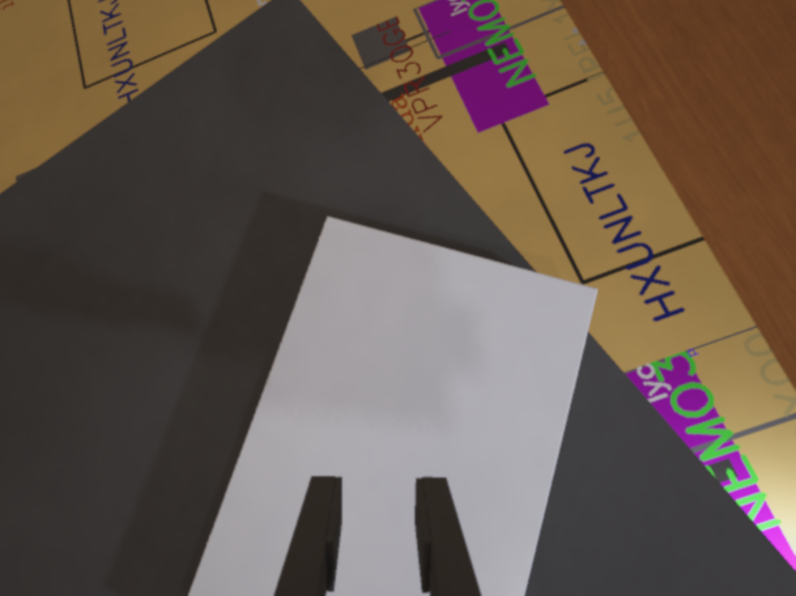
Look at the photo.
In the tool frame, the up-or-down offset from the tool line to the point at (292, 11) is 8.5 inches up.
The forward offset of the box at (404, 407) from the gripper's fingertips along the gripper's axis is 2.5 inches.
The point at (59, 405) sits 9.1 inches from the gripper's fingertips.
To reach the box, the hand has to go right.
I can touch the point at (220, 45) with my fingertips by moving 4.5 inches left, 7.6 inches up and 8.4 inches forward.
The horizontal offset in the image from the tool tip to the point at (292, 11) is 2.5 inches left.
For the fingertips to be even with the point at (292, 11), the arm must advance 8.5 inches.
